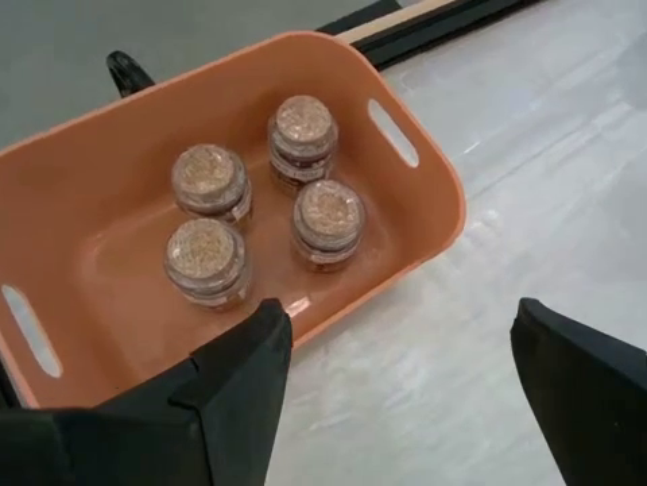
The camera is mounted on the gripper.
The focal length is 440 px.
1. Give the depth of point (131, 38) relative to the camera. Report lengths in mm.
Around 1371 millimeters.
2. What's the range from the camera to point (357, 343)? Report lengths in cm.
Around 26.8 centimeters.
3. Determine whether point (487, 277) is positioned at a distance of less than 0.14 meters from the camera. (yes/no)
No.
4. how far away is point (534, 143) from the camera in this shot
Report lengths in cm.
Around 32.8 centimeters.
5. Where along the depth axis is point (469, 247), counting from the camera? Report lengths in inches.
Around 11.6 inches.
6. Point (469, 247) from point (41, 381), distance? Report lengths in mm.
Around 247 millimeters.
